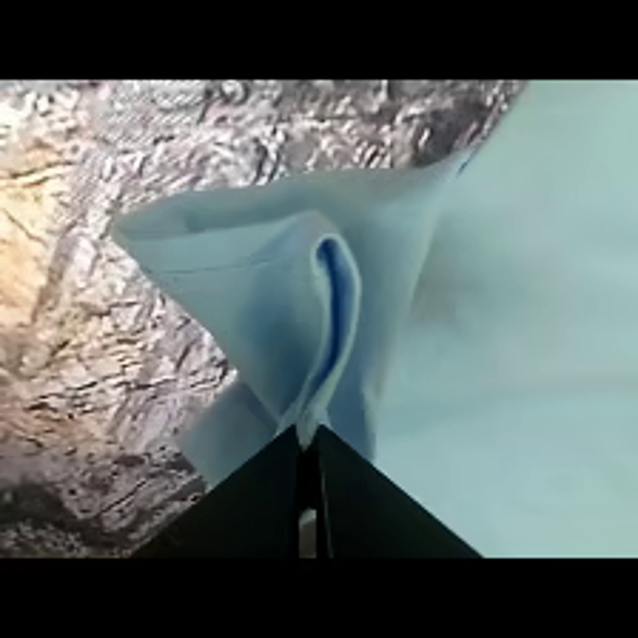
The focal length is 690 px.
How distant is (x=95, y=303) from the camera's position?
8.24 inches

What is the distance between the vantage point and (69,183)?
19.3 cm

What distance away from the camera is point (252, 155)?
7.94 inches

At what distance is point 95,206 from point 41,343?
47 mm

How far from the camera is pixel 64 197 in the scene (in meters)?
0.20

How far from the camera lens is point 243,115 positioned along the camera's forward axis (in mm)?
197

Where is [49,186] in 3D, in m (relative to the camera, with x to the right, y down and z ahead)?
(-0.070, -0.040, 0.192)

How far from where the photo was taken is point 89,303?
209mm

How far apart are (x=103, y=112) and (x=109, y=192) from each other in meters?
0.02

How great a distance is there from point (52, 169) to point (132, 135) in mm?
24

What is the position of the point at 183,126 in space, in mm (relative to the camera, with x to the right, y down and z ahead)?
(-32, -57, 194)

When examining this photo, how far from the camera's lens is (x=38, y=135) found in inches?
7.32

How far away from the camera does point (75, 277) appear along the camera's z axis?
0.672ft

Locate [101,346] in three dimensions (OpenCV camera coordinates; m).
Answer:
(-0.062, 0.005, 0.215)

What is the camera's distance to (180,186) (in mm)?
200

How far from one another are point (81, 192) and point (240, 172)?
0.151 ft
